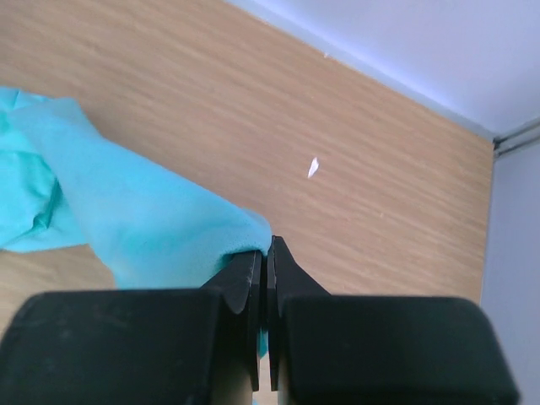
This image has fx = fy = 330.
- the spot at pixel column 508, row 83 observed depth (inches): 20
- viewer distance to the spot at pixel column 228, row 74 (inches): 17
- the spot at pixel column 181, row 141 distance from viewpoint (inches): 15
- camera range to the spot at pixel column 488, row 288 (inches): 20
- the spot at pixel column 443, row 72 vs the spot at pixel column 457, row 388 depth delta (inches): 19
